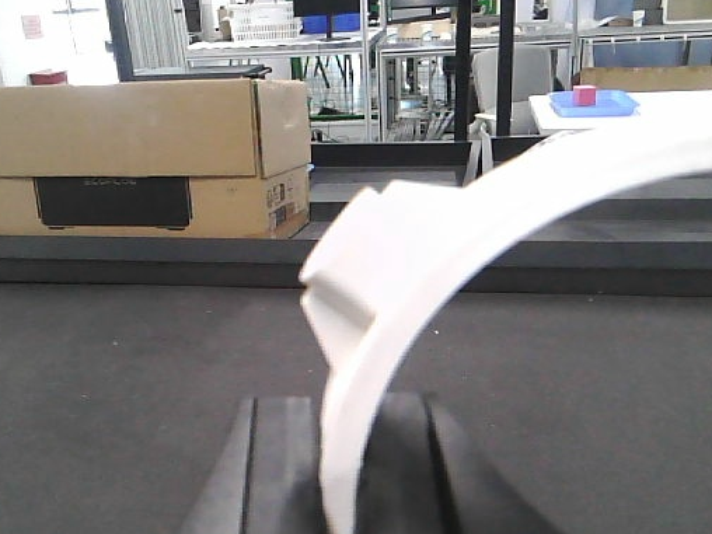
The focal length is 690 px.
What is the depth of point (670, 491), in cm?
56.0
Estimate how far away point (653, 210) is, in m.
1.038
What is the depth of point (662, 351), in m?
0.749
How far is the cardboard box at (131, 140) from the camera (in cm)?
97.3
